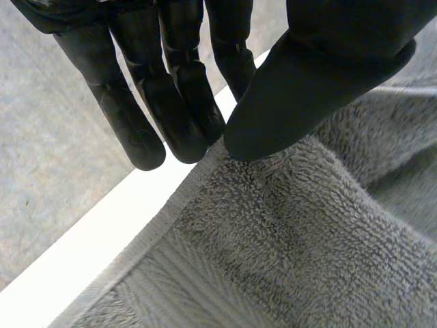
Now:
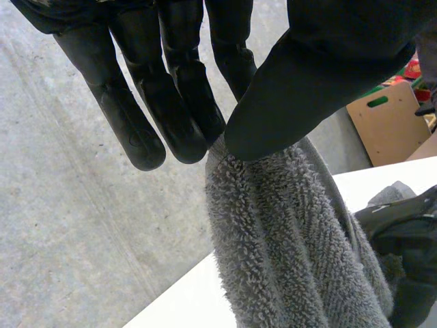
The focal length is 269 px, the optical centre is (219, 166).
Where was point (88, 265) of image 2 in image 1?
[49, 138]
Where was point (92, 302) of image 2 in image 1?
[64, 176]
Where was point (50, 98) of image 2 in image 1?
out of view
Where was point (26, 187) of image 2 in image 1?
out of view
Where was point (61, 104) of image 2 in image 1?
out of view
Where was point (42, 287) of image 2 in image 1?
[0, 162]
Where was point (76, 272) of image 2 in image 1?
[37, 146]
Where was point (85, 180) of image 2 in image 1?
[17, 37]
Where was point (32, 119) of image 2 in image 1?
out of view
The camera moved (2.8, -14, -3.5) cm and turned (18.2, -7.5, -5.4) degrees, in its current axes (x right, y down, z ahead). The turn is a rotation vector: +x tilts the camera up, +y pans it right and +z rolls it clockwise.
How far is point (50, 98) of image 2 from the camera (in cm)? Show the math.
In image 1: out of view, so can't triangulate
Depth ≈ 66.7 cm
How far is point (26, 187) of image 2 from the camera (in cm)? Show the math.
In image 1: out of view, so can't triangulate
Depth ≈ 60.7 cm
